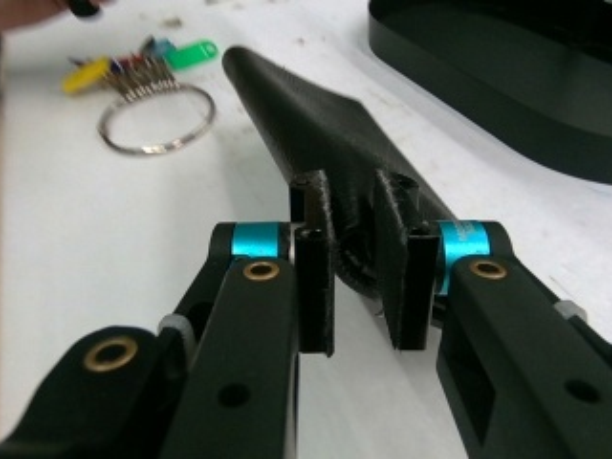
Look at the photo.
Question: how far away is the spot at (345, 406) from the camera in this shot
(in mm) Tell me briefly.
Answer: Close to 161 millimetres.

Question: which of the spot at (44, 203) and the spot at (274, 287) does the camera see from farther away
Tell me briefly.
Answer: The spot at (44, 203) is the more distant one.

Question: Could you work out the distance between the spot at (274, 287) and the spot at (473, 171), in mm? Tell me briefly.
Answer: It's about 207 millimetres.

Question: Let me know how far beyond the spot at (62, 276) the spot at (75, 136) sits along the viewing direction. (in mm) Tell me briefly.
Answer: The spot at (75, 136) is 92 millimetres farther back.

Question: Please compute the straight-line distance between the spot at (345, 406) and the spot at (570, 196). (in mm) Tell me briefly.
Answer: approx 167 millimetres

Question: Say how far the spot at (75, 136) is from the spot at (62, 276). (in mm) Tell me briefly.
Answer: 139 millimetres or so.

